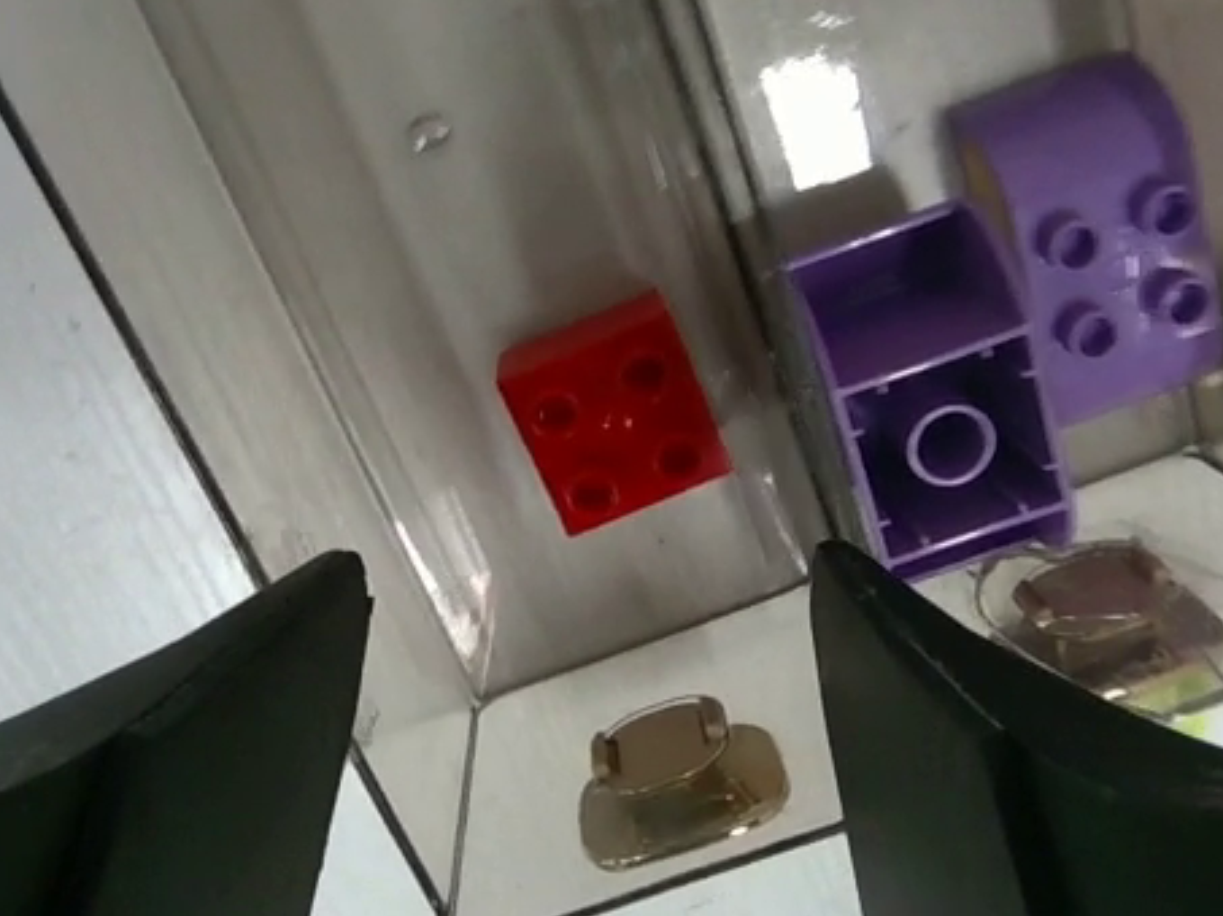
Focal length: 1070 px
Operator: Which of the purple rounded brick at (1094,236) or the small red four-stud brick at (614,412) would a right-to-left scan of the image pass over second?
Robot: the small red four-stud brick
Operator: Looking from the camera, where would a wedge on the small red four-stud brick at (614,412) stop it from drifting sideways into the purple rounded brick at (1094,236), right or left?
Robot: right
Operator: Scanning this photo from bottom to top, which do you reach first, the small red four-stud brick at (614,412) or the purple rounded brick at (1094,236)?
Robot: the small red four-stud brick
